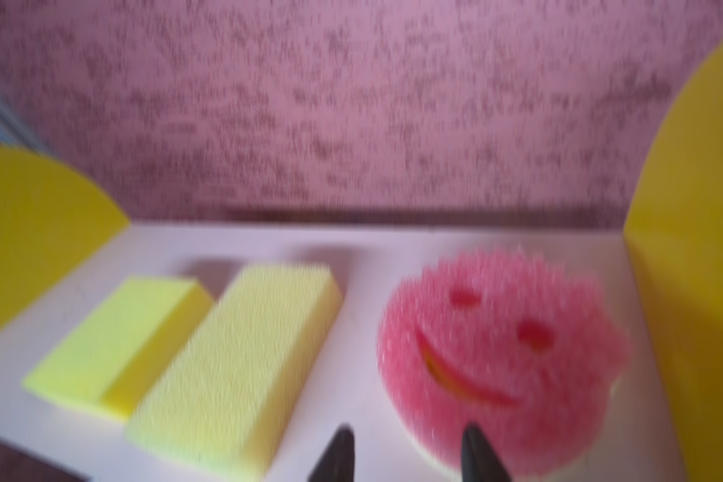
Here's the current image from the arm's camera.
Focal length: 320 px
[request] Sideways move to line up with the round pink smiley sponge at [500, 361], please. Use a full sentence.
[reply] The side offset from the fingertips to the round pink smiley sponge at [500, 361] works out to 4.0 cm right.
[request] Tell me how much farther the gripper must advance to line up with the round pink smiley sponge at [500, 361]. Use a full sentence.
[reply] The forward distance from the fingertips along the approach axis to the round pink smiley sponge at [500, 361] is 3.6 cm.
